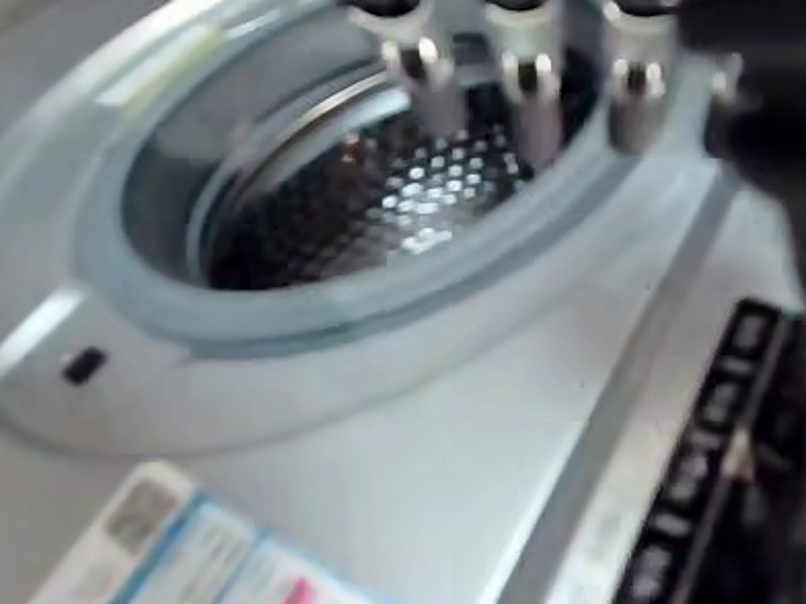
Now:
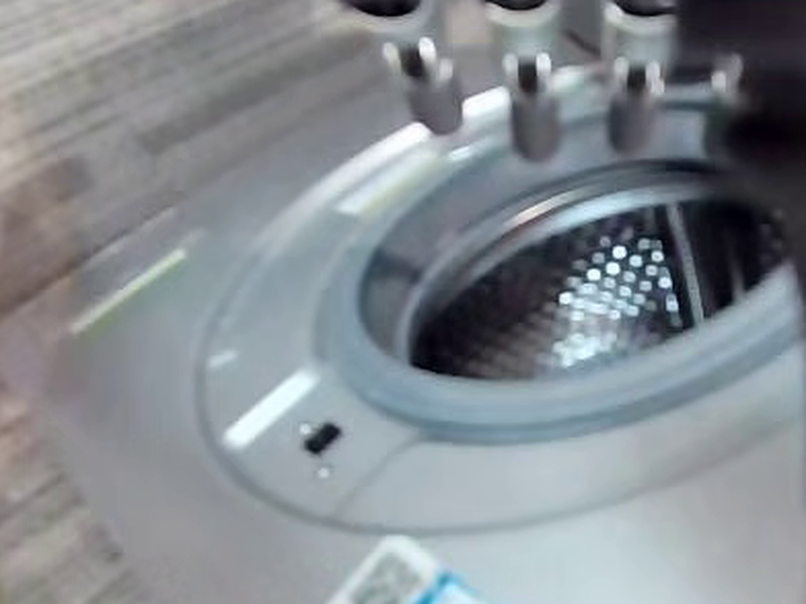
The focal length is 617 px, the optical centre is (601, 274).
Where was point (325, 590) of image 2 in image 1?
[81, 522]
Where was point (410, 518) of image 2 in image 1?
[175, 440]
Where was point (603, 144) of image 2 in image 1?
hidden
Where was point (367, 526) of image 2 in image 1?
[129, 453]
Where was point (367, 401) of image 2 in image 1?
[132, 322]
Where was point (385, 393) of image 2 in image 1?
[151, 311]
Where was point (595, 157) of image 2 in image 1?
hidden
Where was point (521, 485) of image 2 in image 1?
[288, 396]
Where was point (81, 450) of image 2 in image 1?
out of view
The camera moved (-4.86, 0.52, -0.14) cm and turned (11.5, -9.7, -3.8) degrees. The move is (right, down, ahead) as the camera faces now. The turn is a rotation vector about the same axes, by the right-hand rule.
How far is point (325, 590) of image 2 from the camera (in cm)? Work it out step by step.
Same point in image 1: (81, 522)
Lens distortion: small
Without the rotation = (81, 522) rotated by (-11.5, 9.7, 3.8) degrees = (183, 605)
Shift in x = 183 - 325 = -142 px
Pixels from centre = 183 - 601 = -418 px
Depth = (focal length * move right - pixels from centre * move ahead) / shift = (617 * (-4.86) - (-418) * (-0.14)) / (-142) = (-2998.62 - 58.52) / (-142) = -3057.14 / (-142) = 21.5 cm
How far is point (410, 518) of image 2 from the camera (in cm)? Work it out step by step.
Same point in image 1: (175, 440)
Lens distortion: small
Without the rotation = (175, 440) rotated by (-11.5, 9.7, 3.8) degrees = (278, 533)
Shift in x = 278 - 410 = -132 px
Pixels from centre = 278 - 601 = -323 px
Depth = (focal length * move right - pixels from centre * move ahead) / shift = (617 * (-4.86) - (-323) * (-0.14)) / (-132) = (-2998.62 - 45.22) / (-132) = -3043.84 / (-132) = 23.1 cm
